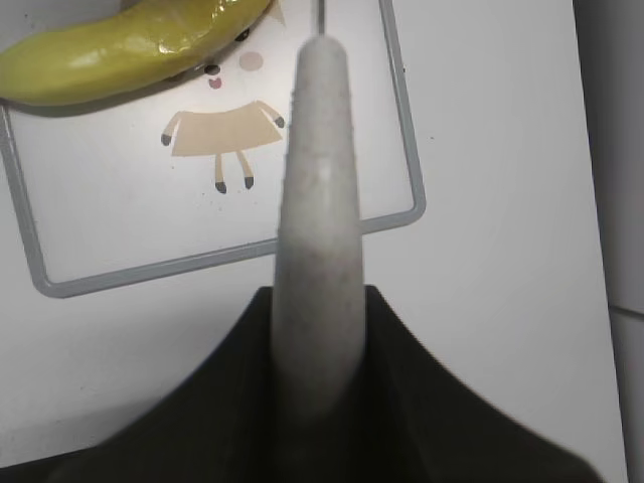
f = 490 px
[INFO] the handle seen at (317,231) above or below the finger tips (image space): above
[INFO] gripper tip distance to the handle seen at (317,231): 4.0 centimeters
